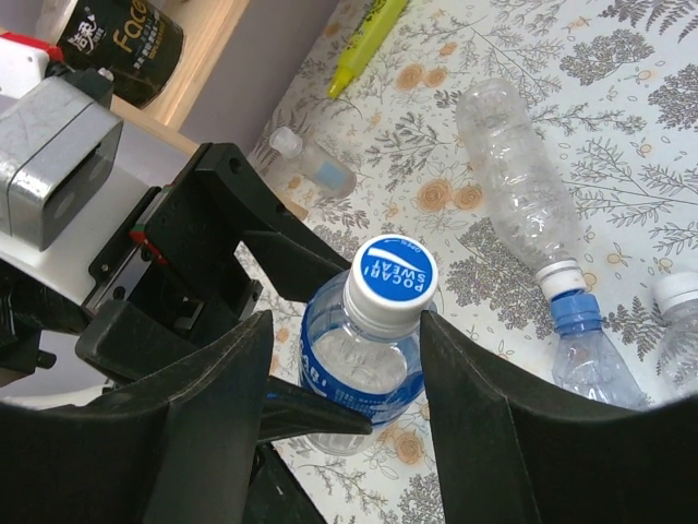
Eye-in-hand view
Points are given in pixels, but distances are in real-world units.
The distance separating the spot at pixel column 143, row 301 and the spot at pixel column 408, row 173 is roughly three hundred seventy-one millimetres.
The distance separating the spot at pixel column 634, row 394 and the spot at pixel column 446, row 43 is roughly four hundred thirty-four millimetres.
The distance separating the spot at pixel column 239, row 145 and the spot at pixel column 442, row 248 is roughly four hundred thirty-seven millimetres.
Along the camera's viewing axis, the spot at pixel column 446, row 43 is five hundred twenty-one millimetres out.
Between the spot at pixel column 69, row 304 and the spot at pixel column 408, row 173, the one more in the foreground is the spot at pixel column 69, row 304.
The spot at pixel column 239, row 145 appears at a camera distance of seven hundred seventeen millimetres.
Along the camera's viewing axis, the spot at pixel column 143, row 301 is one hundred eighty millimetres out.
As far as I can tell, the spot at pixel column 634, row 394 is two hundred ninety-four millimetres from the camera.
